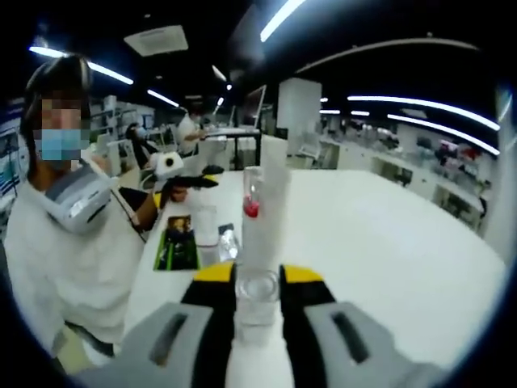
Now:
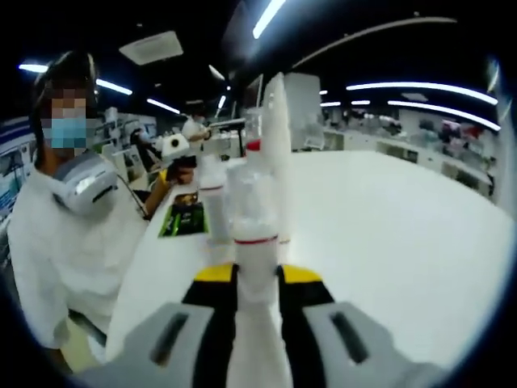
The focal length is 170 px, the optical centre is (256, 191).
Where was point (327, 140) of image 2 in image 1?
[323, 149]
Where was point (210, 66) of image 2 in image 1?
[213, 66]
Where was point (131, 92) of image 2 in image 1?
[132, 82]
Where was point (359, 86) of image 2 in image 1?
[361, 97]
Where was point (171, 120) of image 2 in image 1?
[169, 112]
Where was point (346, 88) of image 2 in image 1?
[348, 98]
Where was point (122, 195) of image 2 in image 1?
[114, 208]
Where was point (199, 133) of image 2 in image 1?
[195, 132]
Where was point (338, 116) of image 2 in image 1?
[336, 125]
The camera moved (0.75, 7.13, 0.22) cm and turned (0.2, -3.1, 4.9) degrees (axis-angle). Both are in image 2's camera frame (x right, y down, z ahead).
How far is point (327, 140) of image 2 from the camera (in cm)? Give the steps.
Same point in image 1: (323, 149)
Lens distortion: too large to triangulate
Depth: about 311.0 cm
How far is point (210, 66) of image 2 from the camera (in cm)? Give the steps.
Same point in image 1: (213, 66)
Lens distortion: too large to triangulate
Depth: about 126.9 cm
